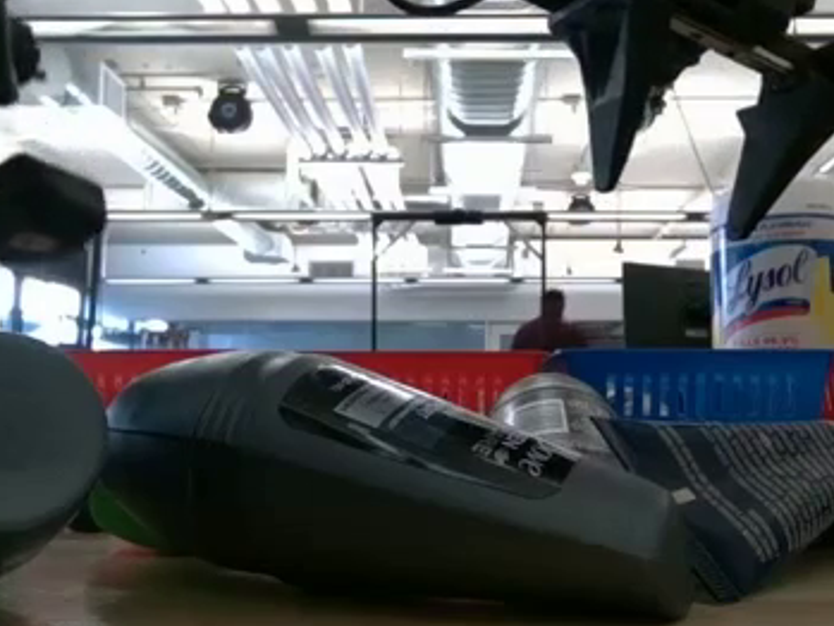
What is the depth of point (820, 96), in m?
0.33
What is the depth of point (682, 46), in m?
0.39
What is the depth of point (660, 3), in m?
0.30
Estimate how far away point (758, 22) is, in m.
0.33
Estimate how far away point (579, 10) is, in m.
0.32
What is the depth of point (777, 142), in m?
0.35
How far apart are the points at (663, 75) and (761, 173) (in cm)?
9.5
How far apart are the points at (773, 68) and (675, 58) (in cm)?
6.1
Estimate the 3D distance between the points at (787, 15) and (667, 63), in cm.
7.6
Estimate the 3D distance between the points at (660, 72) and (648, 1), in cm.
12.1
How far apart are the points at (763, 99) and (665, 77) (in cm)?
5.9
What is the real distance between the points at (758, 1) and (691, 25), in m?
0.03
